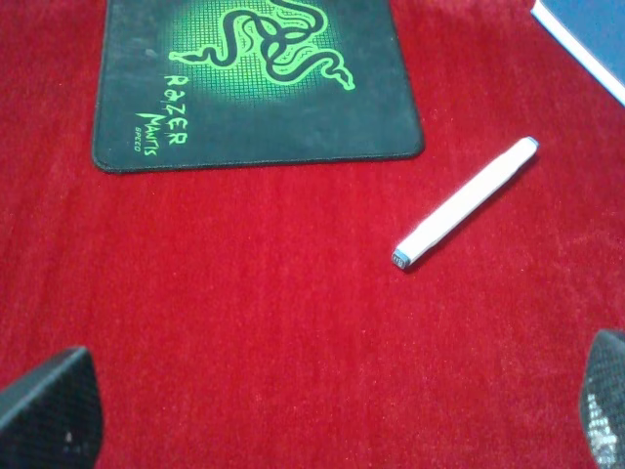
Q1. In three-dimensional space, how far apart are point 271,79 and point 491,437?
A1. 12.3 inches.

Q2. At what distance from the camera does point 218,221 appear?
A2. 16.3 inches.

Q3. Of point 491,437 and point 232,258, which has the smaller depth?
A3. Point 491,437.

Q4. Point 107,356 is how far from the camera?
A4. 14.1 inches.

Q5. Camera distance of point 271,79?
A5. 19.2 inches.

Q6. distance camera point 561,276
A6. 15.8 inches.

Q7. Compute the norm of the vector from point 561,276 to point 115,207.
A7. 12.1 inches.

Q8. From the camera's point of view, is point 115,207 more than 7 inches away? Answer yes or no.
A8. Yes.

